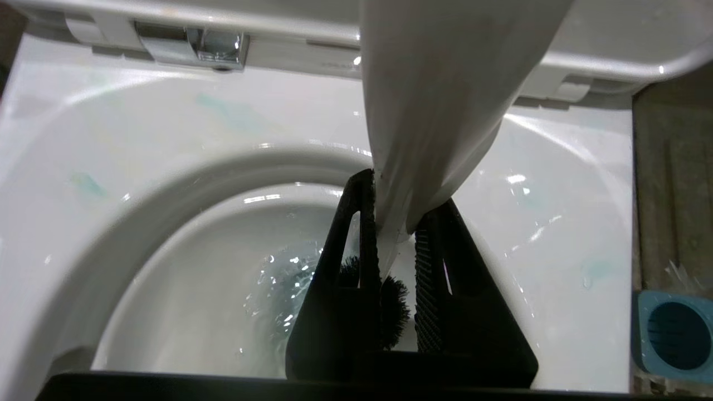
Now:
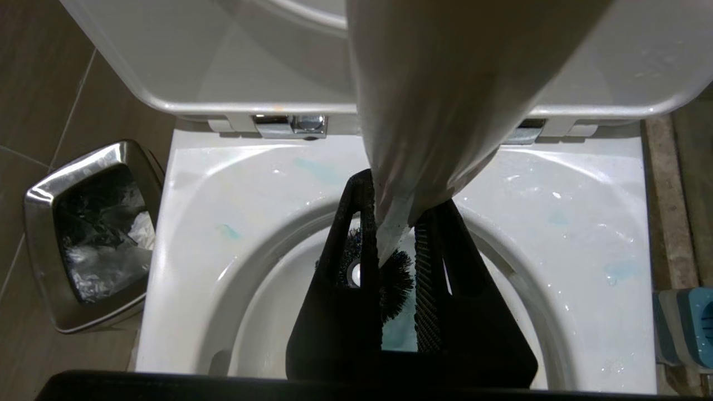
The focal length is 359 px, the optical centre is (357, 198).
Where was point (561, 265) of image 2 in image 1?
[530, 259]
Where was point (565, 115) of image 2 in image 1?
[554, 65]
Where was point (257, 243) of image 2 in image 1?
[132, 204]
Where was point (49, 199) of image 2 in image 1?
out of view
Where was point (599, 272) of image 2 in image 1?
[573, 270]
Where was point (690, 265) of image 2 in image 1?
[636, 266]
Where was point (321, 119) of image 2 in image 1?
[237, 40]
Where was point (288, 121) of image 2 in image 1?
[189, 38]
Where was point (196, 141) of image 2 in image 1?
[56, 55]
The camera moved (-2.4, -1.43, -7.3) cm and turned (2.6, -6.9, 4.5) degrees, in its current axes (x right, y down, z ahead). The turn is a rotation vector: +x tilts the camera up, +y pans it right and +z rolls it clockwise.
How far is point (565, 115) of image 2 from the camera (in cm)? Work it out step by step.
Match in image 1: (554, 65)
Lens distortion: small
Corrected for the turn = (554, 65) rotated by (-2.6, 6.9, -4.5) degrees = (599, 56)
Disparity in y = 56 − 115 = -59 px
Pixels from centre = 56 − 198 = -142 px
Depth = (focal length × move down − pixels from centre × move ahead) ÷ disparity = (359 × (-1.43) − (-142) × (-7.3)) ÷ (-59) = (-513.37 − 1036.6) ÷ (-59) = -1549.97 ÷ (-59) = 26.3 cm
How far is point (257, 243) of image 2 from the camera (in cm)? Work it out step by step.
Match in image 1: (132, 204)
Lens distortion: small
Corrected for the turn = (132, 204) rotated by (-2.6, 6.9, -4.5) degrees = (189, 234)
Disparity in x = 189 − 257 = -68 px
Pixels from centre = 189 − 357 = -168 px
Depth = (focal length × move right − pixels from centre × move ahead) ÷ disparity = (359 × (-2.4) − (-168) × (-7.3)) ÷ (-68) = (-861.6 − 1226.4) ÷ (-68) = -2088 ÷ (-68) = 30.7 cm
